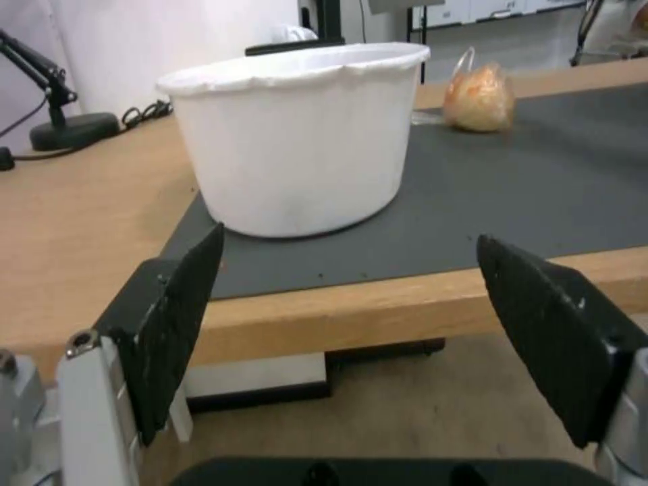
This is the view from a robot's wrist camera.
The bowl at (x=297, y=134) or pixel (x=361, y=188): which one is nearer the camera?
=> the bowl at (x=297, y=134)
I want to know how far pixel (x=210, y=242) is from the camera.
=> 4.6 inches
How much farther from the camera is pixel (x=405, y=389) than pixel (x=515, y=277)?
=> 41.5 inches
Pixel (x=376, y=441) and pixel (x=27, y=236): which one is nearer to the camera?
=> pixel (x=27, y=236)
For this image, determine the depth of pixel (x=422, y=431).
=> 40.8 inches
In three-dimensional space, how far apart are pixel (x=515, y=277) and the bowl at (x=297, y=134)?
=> 5.9 inches
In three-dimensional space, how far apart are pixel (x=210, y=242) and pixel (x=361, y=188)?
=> 6.1 inches
